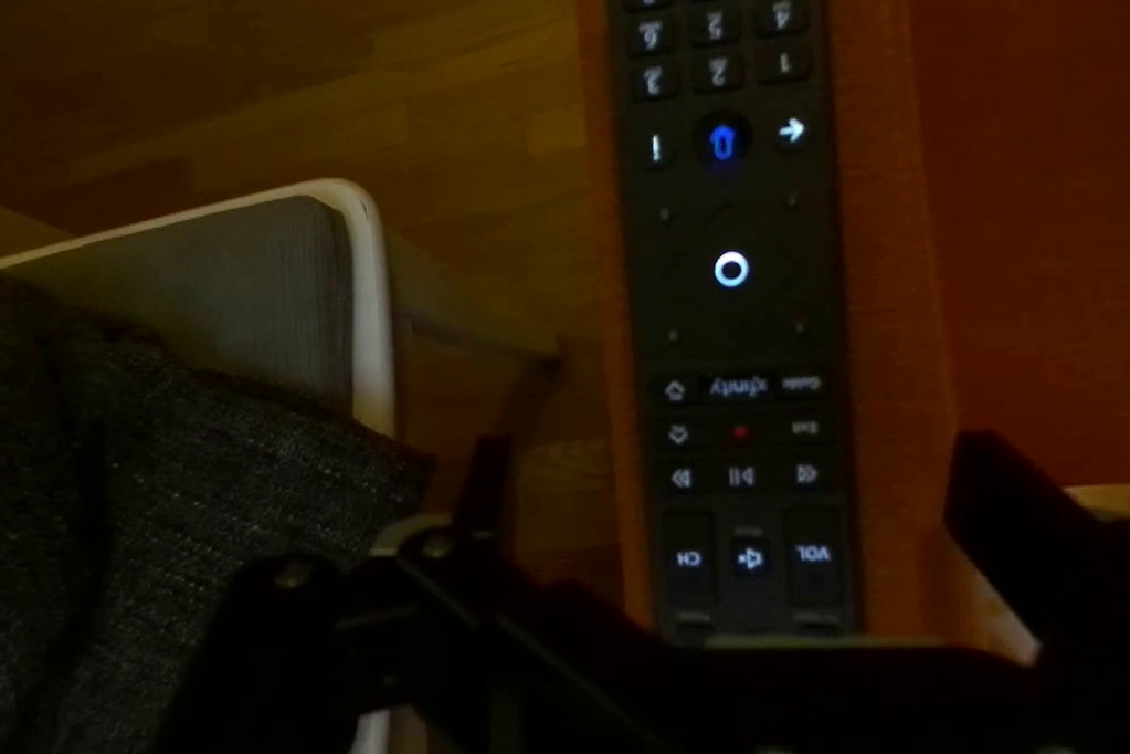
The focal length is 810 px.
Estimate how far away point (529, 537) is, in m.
0.946
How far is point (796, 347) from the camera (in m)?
0.167
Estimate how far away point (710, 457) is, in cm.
17.1
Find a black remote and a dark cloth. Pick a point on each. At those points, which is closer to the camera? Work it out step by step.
Black remote: at (718, 42), depth ≈ 17.0 cm
Dark cloth: at (95, 473), depth ≈ 37.3 cm
Compare the depths: 17.0 < 37.3
Closer to the camera: black remote
